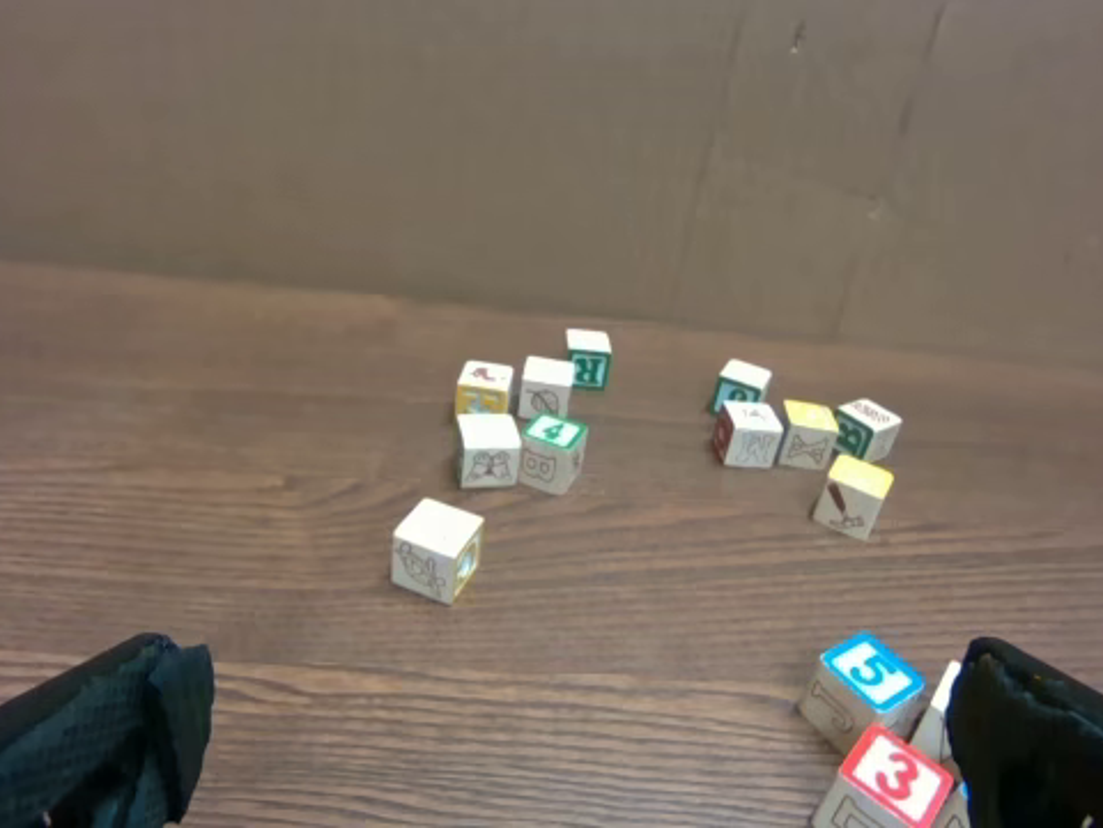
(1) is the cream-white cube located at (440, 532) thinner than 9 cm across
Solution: Yep
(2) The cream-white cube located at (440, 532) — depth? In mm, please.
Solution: I'd estimate 323 mm.
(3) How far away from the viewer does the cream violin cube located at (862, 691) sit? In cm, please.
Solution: Its depth is about 27.8 cm.
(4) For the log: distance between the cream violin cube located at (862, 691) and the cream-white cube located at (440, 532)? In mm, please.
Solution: approx 178 mm
